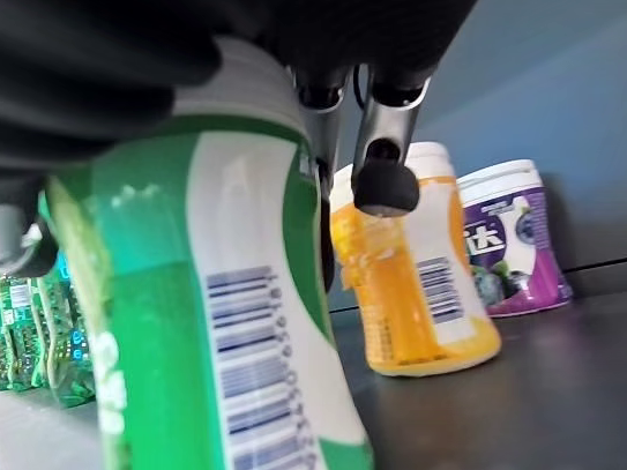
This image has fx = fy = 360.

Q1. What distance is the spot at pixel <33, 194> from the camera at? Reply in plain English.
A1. It's roughly 6.1 cm from the lens.

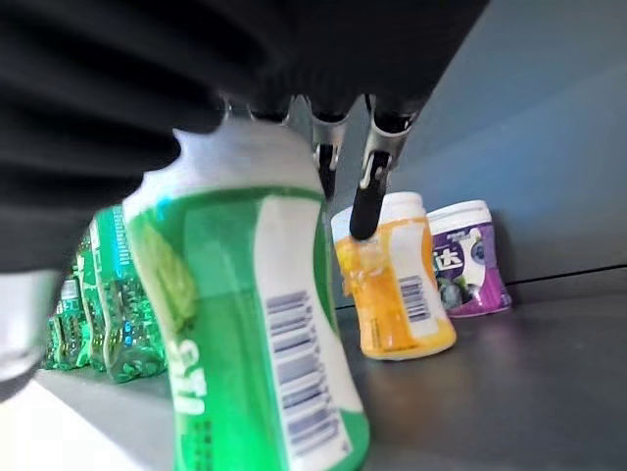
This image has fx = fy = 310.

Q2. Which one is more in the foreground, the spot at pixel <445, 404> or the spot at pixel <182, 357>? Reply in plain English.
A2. I'd say the spot at pixel <182, 357>.

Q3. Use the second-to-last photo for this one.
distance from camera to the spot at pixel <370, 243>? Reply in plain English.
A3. It's 14.4 cm away.

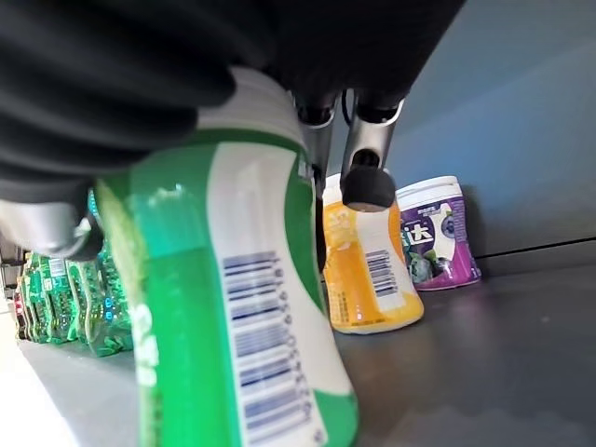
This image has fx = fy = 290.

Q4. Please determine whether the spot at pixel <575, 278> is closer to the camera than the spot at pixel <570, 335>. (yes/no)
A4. no

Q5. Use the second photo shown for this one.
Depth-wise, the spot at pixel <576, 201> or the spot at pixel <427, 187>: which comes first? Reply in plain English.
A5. The spot at pixel <576, 201>, I think.

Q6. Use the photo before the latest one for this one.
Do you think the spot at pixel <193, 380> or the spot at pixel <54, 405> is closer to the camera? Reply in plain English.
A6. The spot at pixel <193, 380>, I think.

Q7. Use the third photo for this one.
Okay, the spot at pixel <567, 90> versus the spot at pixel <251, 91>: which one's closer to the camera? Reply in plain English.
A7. That's the spot at pixel <251, 91>.

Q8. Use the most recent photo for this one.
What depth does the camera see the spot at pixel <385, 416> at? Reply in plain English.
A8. It's about 7.4 cm away.

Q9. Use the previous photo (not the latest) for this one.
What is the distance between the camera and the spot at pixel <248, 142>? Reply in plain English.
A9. The spot at pixel <248, 142> sits about 6.6 cm away.

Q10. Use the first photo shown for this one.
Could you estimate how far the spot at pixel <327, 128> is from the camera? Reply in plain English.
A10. Estimated at 10.0 cm.

